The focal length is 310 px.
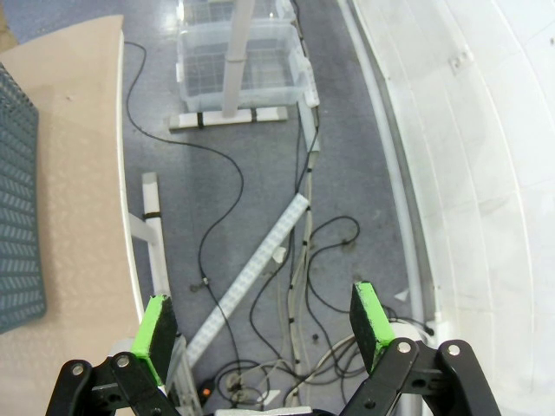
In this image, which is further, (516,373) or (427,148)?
(427,148)

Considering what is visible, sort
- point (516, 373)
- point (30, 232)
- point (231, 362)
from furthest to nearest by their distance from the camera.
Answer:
point (231, 362), point (516, 373), point (30, 232)

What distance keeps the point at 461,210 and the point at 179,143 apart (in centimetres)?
114.4

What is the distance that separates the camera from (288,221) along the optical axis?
1.23 meters

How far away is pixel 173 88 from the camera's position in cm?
125.7

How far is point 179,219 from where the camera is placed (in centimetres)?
118.4

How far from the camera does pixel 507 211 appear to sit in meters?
0.82

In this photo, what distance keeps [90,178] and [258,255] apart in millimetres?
902

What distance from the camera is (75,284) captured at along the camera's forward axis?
11.77 inches

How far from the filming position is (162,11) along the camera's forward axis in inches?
51.47

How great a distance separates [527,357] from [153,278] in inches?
53.98

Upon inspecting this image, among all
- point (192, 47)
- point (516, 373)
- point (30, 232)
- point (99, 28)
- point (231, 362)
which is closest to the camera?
point (30, 232)

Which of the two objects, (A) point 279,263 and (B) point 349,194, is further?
(B) point 349,194

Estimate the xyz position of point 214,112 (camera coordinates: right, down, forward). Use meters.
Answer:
(-0.259, -0.431, 1.232)

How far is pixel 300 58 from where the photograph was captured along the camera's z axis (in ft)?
4.16

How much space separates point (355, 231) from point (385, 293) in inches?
11.93

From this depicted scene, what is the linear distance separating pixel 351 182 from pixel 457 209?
47.0 centimetres

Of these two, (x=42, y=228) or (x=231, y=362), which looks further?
(x=231, y=362)

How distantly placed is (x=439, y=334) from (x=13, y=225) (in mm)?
1433

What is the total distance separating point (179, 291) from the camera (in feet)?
3.75

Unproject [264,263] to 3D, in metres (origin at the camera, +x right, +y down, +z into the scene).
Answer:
(-0.048, 0.180, 1.188)

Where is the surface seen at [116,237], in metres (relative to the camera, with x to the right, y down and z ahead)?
(-0.178, 0.023, 0.316)

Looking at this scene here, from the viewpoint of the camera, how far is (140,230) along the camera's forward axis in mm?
957
